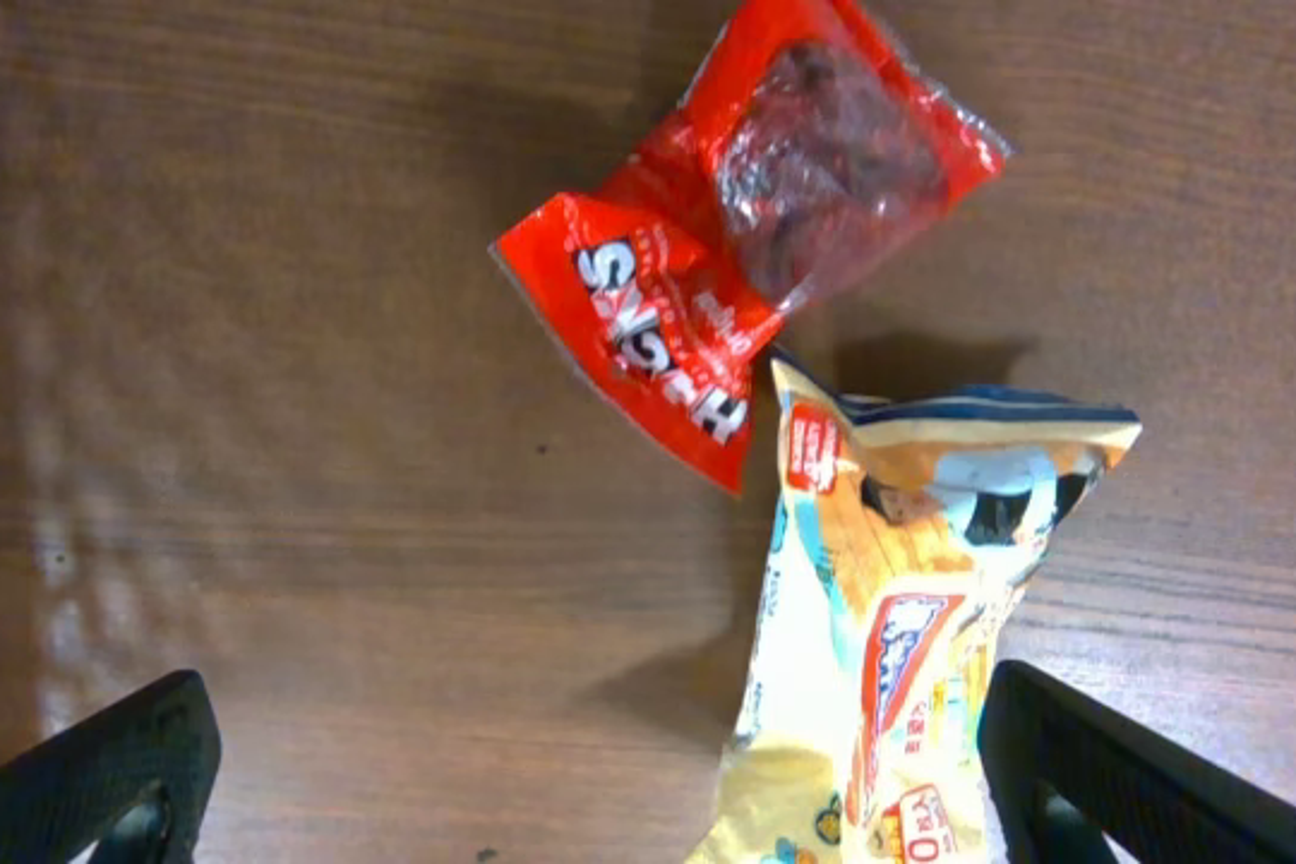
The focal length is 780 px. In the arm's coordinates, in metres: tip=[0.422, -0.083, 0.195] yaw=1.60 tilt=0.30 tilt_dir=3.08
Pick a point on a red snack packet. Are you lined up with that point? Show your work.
Red snack packet: pixel (819, 152)
Spot straight below the gripper: (587, 439)
Gap right in the image ≈ 0.071 m
Gap up in the image ≈ 0.097 m
Image right, in the arm's axes = (cos(yaw), sin(yaw)) = (cos(1.60), sin(1.60)) = (-0.029, 1.000)
Image up, in the arm's axes = (-sin(yaw), cos(yaw)) = (-1.000, -0.029)
Move = gap right × image right + gap up × image up = 0.071 × (-0.029, 1.000) + 0.097 × (-1.000, -0.029) = (-0.099, 0.068) m
New position = tip + move = (0.422, -0.083) + (-0.099, 0.068) = (0.323, -0.015) m
Length of the move = √((-0.099)² + 0.068²) = 0.120 m
Lined up (within 0.02 m)? 0.120 ≥ 0.02, so no
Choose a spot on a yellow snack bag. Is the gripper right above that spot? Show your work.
Yellow snack bag: pixel (934, 483)
Spot straight below the gripper: (587, 439)
Gap right in the image ≈ 0.109 m
Gap up in the image ≈ -0.005 m
Image right, in the arm's axes = (cos(yaw), sin(yaw)) = (cos(1.60), sin(1.60)) = (-0.029, 1.000)
Image up, in the arm's axes = (-sin(yaw), cos(yaw)) = (-1.000, -0.029)
Move = gap right × image right + gap up × image up = 0.109 × (-0.029, 1.000) + (-0.005) × (-1.000, -0.029) = (0.002, 0.109) m
New position = tip + move = (0.422, -0.083) + (0.002, 0.109) = (0.424, 0.026) m
Length of the move = √(0.002² + 0.109²) = 0.109 m
Lined up (within 0.02 m)? 0.109 ≥ 0.02, so no
